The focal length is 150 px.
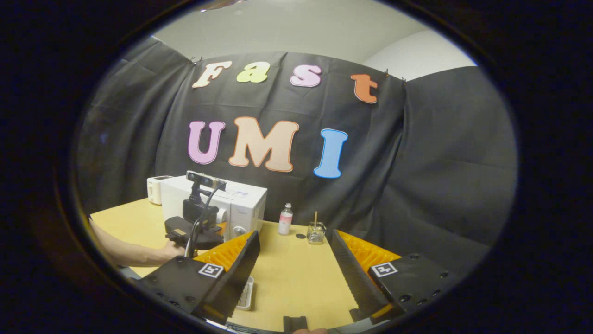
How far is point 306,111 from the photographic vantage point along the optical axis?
76.7 cm

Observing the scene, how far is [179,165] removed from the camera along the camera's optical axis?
784 millimetres

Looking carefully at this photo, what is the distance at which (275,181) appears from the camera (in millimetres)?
811

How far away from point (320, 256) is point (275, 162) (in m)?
0.59

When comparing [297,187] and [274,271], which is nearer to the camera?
[274,271]

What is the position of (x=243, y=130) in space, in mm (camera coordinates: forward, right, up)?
(758, -294, 250)

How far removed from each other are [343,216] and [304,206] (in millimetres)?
255

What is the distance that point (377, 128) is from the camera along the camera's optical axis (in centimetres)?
75.0

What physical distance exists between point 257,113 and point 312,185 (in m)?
0.55

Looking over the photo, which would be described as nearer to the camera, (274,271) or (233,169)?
(274,271)

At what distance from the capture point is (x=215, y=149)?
2.550 feet

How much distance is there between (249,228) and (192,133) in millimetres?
775

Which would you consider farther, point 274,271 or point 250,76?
point 250,76

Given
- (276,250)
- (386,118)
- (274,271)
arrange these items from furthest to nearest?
(386,118)
(276,250)
(274,271)

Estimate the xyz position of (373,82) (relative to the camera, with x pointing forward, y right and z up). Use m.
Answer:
(0.722, 0.514, 0.663)

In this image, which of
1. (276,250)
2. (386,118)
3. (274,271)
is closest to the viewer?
(274,271)

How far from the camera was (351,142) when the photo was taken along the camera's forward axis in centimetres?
79.2

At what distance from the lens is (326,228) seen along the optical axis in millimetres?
850

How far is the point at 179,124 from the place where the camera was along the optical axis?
74.5 centimetres

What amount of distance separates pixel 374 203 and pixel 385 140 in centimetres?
44.7

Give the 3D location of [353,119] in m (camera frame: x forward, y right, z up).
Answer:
(0.770, 0.331, 0.335)

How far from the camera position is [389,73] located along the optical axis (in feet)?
2.26

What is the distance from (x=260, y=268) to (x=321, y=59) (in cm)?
132.4
